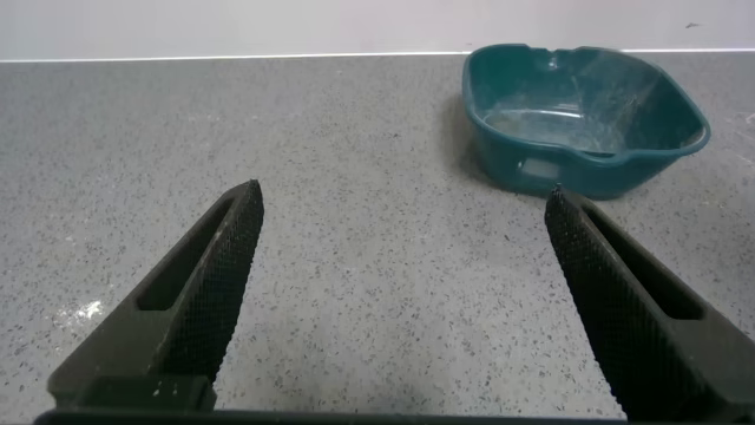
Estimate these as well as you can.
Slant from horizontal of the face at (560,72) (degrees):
67
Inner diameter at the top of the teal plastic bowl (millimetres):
200
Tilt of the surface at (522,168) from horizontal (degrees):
73
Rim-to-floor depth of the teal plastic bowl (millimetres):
74
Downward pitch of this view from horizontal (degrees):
47
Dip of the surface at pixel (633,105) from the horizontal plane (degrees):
76
